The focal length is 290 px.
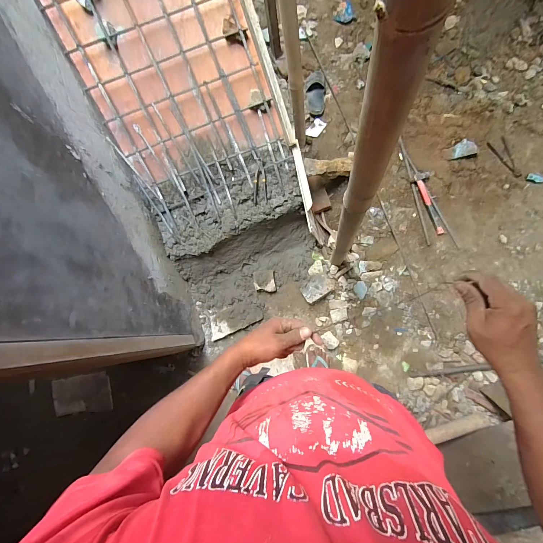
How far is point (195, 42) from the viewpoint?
1294mm

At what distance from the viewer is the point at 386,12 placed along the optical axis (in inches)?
10.79

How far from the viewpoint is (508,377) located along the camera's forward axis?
0.346 meters

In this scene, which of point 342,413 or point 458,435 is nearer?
point 342,413

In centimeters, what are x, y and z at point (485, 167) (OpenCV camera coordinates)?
(106.9, -51.3, 145.5)

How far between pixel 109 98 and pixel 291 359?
4.664 feet

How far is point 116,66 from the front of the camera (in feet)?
4.243

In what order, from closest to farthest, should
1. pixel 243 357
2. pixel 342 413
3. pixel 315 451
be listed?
pixel 315 451
pixel 342 413
pixel 243 357

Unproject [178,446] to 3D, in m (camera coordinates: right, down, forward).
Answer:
(-0.132, 0.249, 0.403)

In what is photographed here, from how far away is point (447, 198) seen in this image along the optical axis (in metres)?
1.455

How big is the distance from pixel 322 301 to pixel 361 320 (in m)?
0.214

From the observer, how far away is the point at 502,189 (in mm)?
1411

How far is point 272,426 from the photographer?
0.325m

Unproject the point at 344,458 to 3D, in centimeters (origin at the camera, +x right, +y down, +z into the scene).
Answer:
(7.1, 18.1, 26.8)

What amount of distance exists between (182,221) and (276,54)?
110.6cm

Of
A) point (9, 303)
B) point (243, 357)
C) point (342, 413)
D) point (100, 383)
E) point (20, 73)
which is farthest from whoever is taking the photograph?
point (100, 383)

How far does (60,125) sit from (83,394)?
1.284 meters

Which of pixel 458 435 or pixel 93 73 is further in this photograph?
pixel 93 73

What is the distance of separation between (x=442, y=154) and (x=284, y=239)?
2.946 feet

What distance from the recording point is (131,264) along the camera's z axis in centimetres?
107.2

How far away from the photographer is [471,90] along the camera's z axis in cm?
160.1

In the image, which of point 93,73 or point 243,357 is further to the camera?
point 93,73

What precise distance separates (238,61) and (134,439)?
1491 millimetres
